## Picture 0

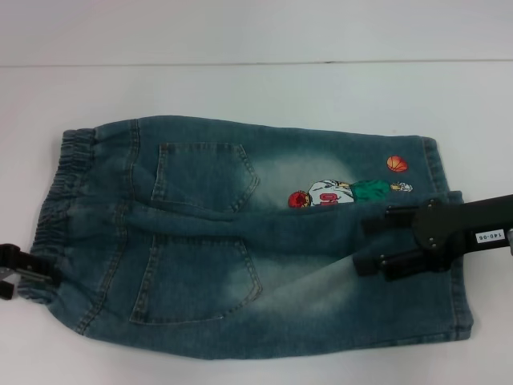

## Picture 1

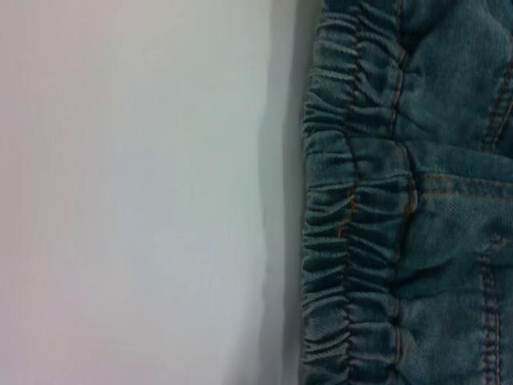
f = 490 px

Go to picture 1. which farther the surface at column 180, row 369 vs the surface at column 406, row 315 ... the surface at column 406, row 315
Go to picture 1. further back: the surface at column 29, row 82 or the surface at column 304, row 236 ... the surface at column 304, row 236
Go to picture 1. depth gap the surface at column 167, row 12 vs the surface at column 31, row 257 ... 3 cm
